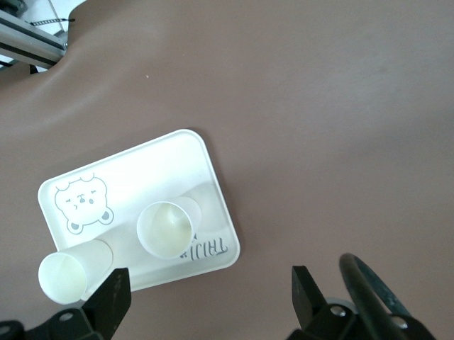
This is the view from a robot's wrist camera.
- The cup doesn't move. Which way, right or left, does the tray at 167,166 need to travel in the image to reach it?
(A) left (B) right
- A
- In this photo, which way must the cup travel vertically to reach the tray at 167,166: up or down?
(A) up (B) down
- A
